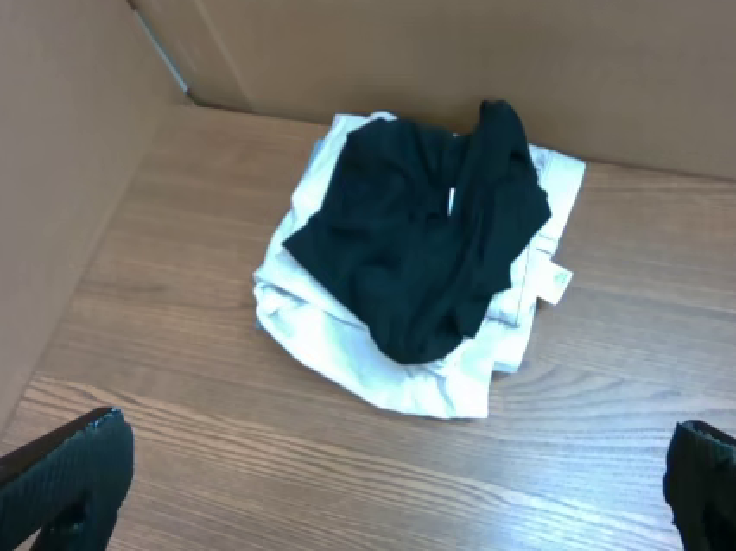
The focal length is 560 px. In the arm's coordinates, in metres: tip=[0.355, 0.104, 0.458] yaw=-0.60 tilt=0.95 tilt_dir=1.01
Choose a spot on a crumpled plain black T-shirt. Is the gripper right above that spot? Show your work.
Crumpled plain black T-shirt: at (418, 240)
Spot straight below the gripper: (424, 522)
Gap right in the image ~ -0.003 m
Gap up in the image ~ 0.221 m
Image right, in the arm's axes = (cos(yaw), sin(yaw)) = (cos(-0.60), sin(-0.60)) = (0.825, -0.565)
Image up, in the arm's axes = (-sin(yaw), cos(yaw)) = (0.565, 0.825)
Move = gap right * image right + gap up * image up = -0.003 * (0.825, -0.565) + 0.221 * (0.565, 0.825) = (0.122, 0.184) m
Goal = tip + move = (0.355, 0.104) + (0.122, 0.184) = (0.477, 0.288) m
Length of the move = sqrt(0.122**2 + 0.184**2) = 0.221 m
Lined up (within 0.02 m)? 0.221 >= 0.02, so no
